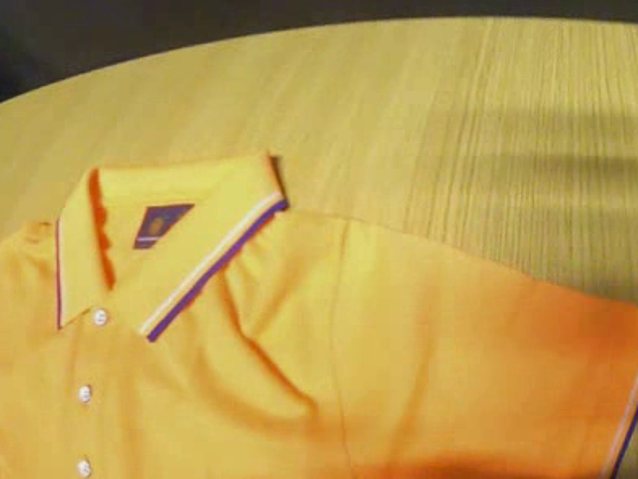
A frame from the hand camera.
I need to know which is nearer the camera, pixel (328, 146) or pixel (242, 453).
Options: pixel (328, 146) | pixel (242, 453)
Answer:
pixel (242, 453)
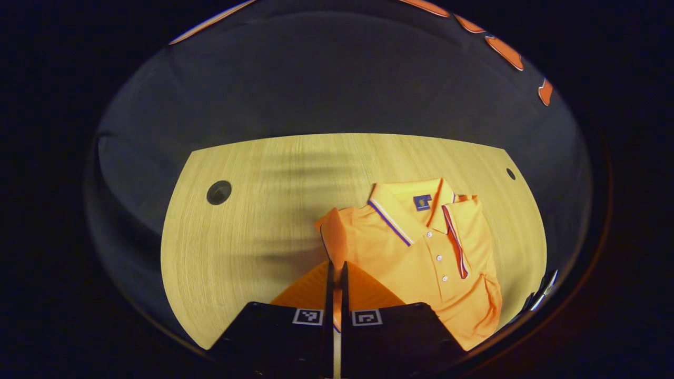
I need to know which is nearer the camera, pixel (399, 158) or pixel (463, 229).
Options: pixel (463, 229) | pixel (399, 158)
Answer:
pixel (463, 229)
